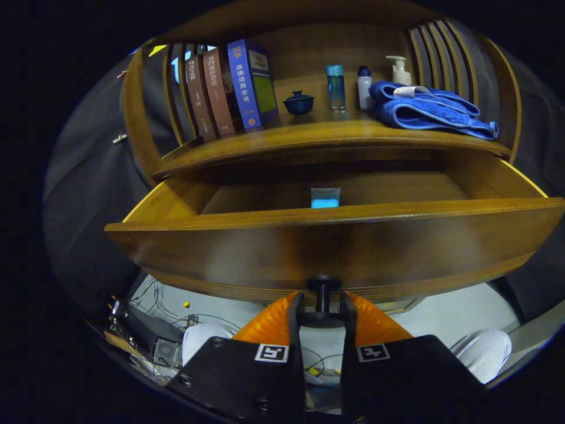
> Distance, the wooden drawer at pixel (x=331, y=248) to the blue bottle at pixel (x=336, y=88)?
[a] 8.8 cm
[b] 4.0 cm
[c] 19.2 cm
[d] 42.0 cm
d
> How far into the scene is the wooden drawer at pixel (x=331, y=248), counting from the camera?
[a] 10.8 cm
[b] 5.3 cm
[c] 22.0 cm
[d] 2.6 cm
a
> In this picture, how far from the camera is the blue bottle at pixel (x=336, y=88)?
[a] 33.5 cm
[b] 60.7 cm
a
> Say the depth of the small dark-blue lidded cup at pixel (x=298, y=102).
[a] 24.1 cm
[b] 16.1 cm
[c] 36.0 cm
c
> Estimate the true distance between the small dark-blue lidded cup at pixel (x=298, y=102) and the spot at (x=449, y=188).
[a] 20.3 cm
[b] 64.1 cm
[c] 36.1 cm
c
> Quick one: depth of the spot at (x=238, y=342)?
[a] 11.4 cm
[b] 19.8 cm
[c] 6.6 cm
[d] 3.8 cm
c
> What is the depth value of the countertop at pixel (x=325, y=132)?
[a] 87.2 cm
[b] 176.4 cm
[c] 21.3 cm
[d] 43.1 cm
c
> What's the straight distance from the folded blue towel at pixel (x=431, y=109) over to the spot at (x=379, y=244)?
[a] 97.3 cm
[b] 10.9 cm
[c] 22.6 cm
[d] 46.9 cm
c
